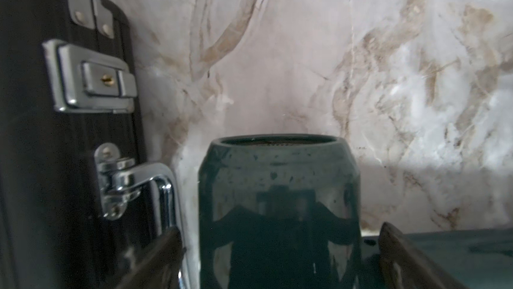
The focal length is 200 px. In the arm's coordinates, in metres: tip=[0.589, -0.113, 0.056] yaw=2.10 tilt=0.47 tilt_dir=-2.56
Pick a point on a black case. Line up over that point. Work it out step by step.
Black case: pixel (62, 247)
Spot straight below the gripper: (282, 202)
Gap right in the picture ≈ -0.093 m
Gap up in the picture ≈ 0.000 m
Picture right, in the arm's axes = (cos(yaw), sin(yaw)) = (cos(2.10), sin(2.10)) = (-0.505, 0.863)
Picture up, in the arm's axes = (-sin(yaw), cos(yaw)) = (-0.863, -0.505)
Move = gap right · picture right + gap up · picture up = -0.093 · (-0.505, 0.863) + 0.000 · (-0.863, -0.505) = (0.047, -0.080) m
Goal = tip + move = (0.589, -0.113) + (0.047, -0.080) = (0.636, -0.193) m
Length of the move = √(0.047² + (-0.080)²) = 0.093 m
Lined up before the move (within 0.02 m)? 0.093 ≥ 0.02, so no
